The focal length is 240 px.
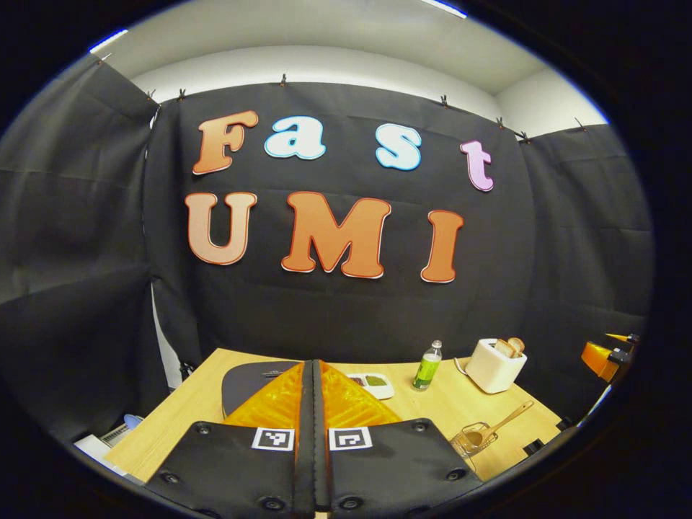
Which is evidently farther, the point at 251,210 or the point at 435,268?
the point at 435,268

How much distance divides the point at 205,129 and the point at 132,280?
0.80 metres

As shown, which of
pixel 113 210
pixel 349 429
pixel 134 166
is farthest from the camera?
pixel 134 166

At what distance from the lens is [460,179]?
0.82 meters

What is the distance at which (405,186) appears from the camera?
0.80 metres

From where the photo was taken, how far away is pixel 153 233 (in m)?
0.73

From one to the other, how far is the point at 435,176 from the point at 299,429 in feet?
3.11

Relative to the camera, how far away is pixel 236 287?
80.7cm

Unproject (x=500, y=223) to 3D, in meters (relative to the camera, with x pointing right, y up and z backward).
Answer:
(0.705, 0.179, -0.858)

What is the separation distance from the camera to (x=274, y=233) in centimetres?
77.8

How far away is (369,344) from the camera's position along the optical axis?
855 millimetres

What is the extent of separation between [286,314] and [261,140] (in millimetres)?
772

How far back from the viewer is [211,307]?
2.684 feet

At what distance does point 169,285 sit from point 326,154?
92.6cm

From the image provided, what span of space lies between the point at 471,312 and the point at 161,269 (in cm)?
138.4

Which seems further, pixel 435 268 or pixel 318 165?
pixel 435 268

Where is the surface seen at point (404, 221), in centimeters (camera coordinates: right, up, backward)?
(21.8, 15.5, -81.5)

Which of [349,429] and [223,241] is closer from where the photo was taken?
[349,429]

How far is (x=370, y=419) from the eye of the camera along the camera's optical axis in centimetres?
8.0

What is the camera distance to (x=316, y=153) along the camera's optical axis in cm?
76.7

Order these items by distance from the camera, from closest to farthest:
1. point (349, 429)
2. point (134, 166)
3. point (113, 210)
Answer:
point (349, 429), point (113, 210), point (134, 166)

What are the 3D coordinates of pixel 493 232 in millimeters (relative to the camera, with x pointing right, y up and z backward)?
(654, 132, -857)

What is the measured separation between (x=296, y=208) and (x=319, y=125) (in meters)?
0.40
